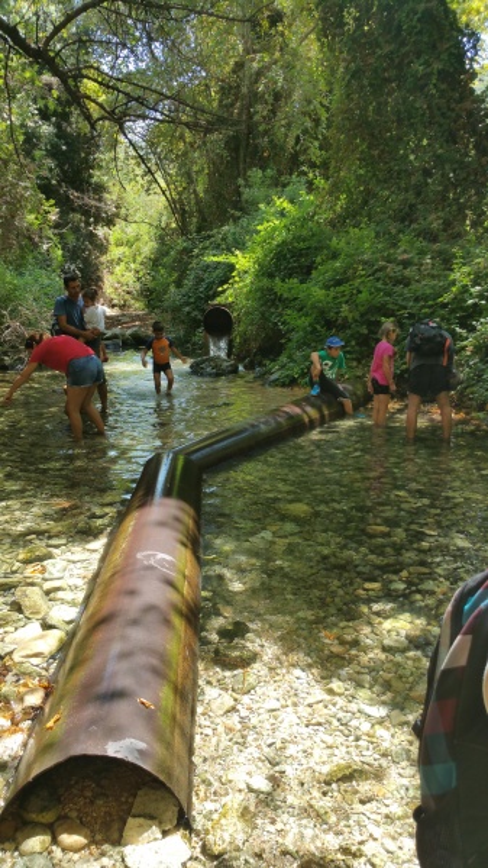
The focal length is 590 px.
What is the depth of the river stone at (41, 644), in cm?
314.6
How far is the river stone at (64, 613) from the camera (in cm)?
351.8
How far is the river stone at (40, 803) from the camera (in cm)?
210.4
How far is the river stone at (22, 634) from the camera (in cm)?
326.8
